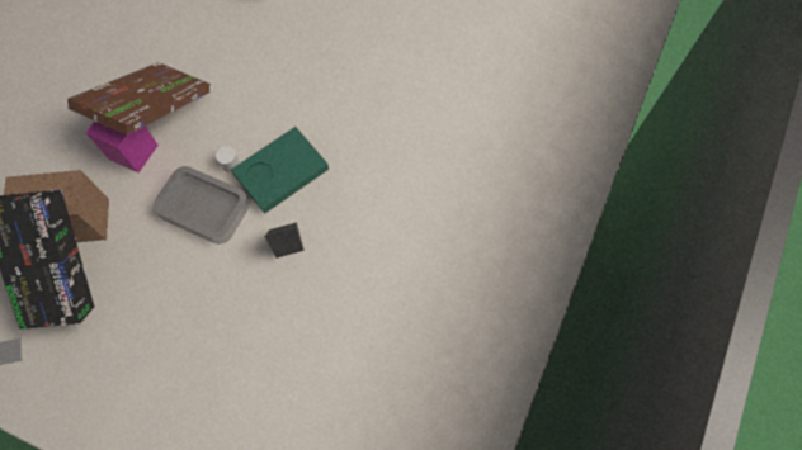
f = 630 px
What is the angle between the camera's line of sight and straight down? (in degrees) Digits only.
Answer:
23
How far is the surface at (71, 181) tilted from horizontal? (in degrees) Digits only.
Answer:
0
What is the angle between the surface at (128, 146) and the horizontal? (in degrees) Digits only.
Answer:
90
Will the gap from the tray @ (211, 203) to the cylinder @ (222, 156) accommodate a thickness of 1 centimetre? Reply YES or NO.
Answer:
YES
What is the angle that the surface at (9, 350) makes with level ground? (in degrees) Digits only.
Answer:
0
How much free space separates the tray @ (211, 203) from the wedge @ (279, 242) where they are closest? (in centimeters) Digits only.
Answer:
4
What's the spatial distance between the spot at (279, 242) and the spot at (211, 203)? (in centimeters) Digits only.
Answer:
14
